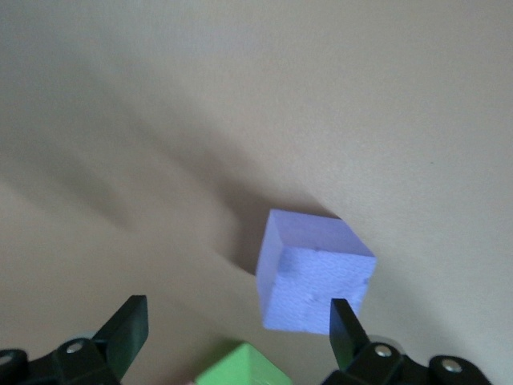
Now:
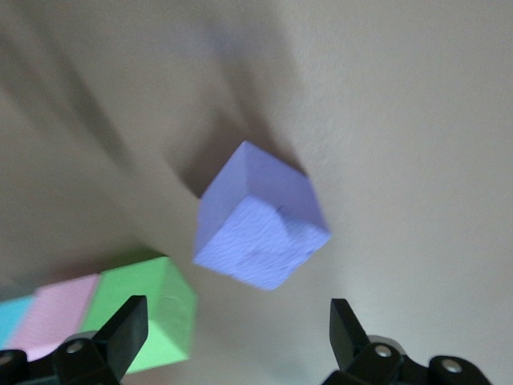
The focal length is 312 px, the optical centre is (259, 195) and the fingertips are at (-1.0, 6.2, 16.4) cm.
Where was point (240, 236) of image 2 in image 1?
[294, 286]
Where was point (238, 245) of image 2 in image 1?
[296, 296]
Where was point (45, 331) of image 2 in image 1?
out of view
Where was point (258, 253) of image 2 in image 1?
[318, 297]
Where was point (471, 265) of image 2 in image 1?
out of view
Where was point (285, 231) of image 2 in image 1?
[331, 267]
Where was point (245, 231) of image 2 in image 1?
[295, 280]
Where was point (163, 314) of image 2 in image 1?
out of view
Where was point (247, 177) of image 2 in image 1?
[280, 234]
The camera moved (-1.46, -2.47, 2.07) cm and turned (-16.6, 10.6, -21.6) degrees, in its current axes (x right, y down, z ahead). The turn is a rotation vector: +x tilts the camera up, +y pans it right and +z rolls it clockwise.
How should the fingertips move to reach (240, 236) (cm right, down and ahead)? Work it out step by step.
In image 1: (294, 286)
Lens distortion: small
Corrected for the turn = (294, 286) rotated by (16.6, -10.6, 21.6) degrees = (219, 191)
Shift in y = 191 - 236 = -45 px
Pixels from centre = 191 - 195 = -4 px
Depth = (focal length · move down - pixels from centre · move ahead) / shift = (312 · (-2.47) - (-4) · 2.07) / (-45) = (-770.64 - (-8.28)) / (-45) = -762.36 / (-45) = 16.9 cm
Right of the camera = (x - centre x) · depth / focal length = (240 - 259) · 16.9 / 312 = -1.0 cm
Down from the camera = (y - centre y) · depth / focal length = (236 - 195) · 16.9 / 312 = 2.2 cm
From the fingertips = (right, down, depth) - fingertips = (-1.0, 2.2, 16.9) - (-1.0, 6.2, 16.4) = (0.0, -4.0, 0.5) cm
Between the fingers? no
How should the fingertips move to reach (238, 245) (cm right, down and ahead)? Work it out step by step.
In image 1: (296, 296)
Lens distortion: small
Corrected for the turn = (296, 296) rotated by (16.6, -10.6, 21.6) degrees = (217, 200)
Shift in y = 200 - 245 = -45 px
Pixels from centre = 200 - 195 = 5 px
Depth = (focal length · move down - pixels from centre · move ahead) / shift = (312 · (-2.47) - 5 · 2.07) / (-45) = (-770.64 - 10.35) / (-45) = -780.99 / (-45) = 17.4 cm
Right of the camera = (x - centre x) · depth / focal length = (238 - 259) · 17.4 / 312 = -1.2 cm
Down from the camera = (y - centre y) · depth / focal length = (245 - 195) · 17.4 / 312 = 2.8 cm
From the fingertips = (right, down, depth) - fingertips = (-1.2, 2.8, 17.4) - (-1.0, 6.2, 16.4) = (-0.2, -3.4, 1.0) cm
Between the fingers? no
